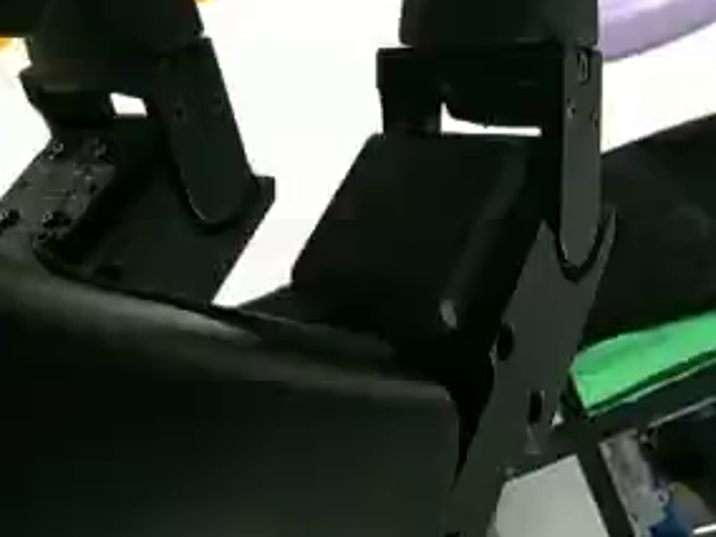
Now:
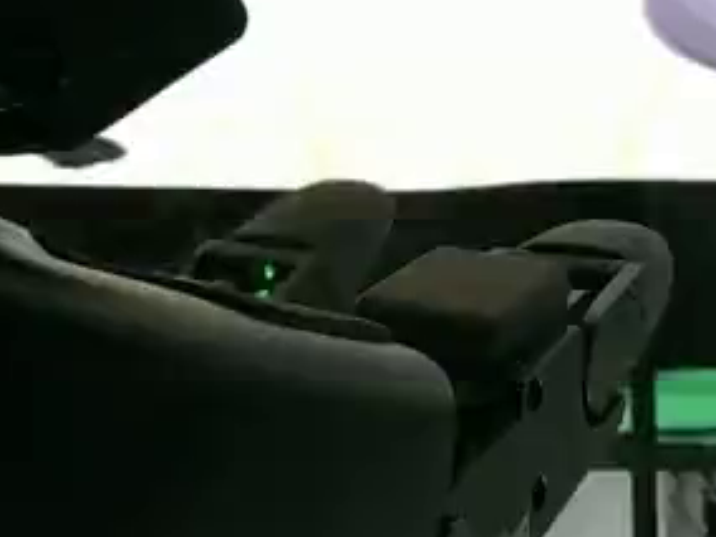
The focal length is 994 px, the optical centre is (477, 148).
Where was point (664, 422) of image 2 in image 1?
[589, 400]
